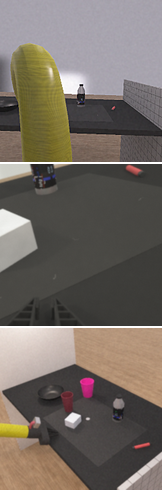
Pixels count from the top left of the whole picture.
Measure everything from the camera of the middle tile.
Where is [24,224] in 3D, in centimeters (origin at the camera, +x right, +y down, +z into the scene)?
(-6.8, -2.5, 18.5)

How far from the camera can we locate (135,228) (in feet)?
0.791

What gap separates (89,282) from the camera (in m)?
0.167

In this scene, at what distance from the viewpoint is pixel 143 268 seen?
0.180 metres

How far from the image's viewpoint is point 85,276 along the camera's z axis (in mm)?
173

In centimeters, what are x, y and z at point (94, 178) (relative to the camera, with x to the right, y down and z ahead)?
(3.6, -18.8, 46.9)

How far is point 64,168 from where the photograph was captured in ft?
2.129

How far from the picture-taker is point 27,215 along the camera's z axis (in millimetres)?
308

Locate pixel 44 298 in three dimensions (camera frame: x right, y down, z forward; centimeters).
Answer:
(-3.5, 5.1, 15.2)

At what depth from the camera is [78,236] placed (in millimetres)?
234

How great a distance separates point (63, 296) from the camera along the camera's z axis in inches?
6.07

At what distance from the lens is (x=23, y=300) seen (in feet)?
0.493
